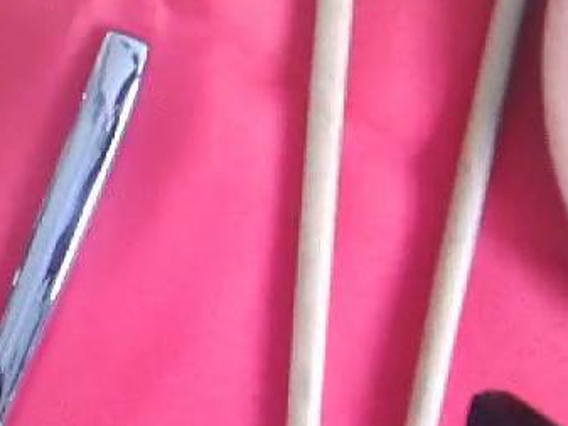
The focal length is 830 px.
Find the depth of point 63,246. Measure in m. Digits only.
0.172
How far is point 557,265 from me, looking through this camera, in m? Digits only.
0.166
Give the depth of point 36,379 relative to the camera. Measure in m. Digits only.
0.176
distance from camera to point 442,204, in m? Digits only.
0.167
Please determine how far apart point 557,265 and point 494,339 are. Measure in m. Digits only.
0.019
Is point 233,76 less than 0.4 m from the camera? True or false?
true
